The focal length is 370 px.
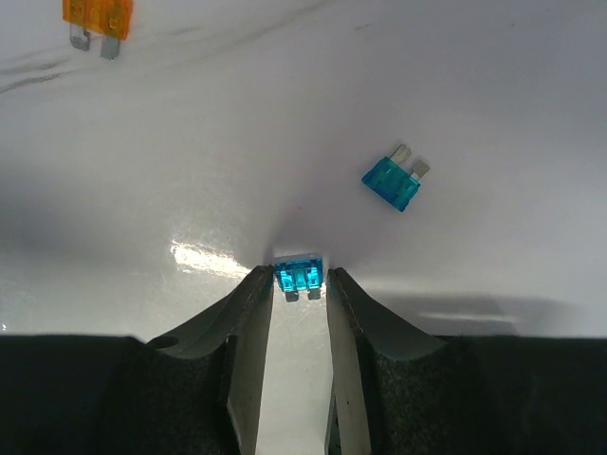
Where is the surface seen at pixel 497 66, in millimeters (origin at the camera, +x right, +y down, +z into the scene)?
(61, -52, 118)

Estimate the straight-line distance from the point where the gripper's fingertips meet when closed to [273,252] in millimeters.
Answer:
12

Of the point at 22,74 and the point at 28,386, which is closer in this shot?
the point at 28,386

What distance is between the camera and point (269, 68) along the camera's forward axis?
0.118 m

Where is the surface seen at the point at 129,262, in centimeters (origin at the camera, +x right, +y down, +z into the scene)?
(-7.1, 1.3, 14.9)

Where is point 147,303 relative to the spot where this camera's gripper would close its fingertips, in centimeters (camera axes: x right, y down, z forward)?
(-6.2, 1.4, 0.9)

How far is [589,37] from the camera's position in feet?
0.377

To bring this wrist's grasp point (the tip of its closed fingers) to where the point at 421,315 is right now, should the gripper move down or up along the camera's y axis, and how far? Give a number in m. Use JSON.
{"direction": "down", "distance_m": 0.019}

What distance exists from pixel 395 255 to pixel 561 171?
2.64 inches

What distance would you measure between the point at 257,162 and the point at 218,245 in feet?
0.123

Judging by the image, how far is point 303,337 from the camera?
0.548 feet

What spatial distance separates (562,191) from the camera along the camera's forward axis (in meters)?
0.138

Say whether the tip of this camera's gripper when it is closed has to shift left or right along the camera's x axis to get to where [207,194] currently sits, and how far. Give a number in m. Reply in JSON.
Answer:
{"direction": "left", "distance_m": 0.031}

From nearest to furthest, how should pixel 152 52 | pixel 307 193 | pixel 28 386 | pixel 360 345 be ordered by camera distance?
pixel 28 386
pixel 360 345
pixel 152 52
pixel 307 193

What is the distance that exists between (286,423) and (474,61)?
0.183m

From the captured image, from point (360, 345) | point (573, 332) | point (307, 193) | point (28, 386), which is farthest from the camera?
point (573, 332)

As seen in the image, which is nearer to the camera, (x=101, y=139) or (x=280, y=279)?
(x=101, y=139)

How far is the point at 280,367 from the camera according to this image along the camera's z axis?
6.88 inches

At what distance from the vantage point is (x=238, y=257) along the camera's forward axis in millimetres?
148

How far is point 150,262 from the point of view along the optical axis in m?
0.149

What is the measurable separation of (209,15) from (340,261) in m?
0.096

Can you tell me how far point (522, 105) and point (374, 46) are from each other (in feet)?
0.177

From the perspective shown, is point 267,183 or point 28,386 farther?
point 267,183

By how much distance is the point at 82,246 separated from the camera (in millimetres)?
146

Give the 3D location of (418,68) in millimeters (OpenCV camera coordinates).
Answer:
(36, -52, 118)

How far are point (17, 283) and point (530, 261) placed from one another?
0.212m

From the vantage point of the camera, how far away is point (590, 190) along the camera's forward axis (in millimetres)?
137
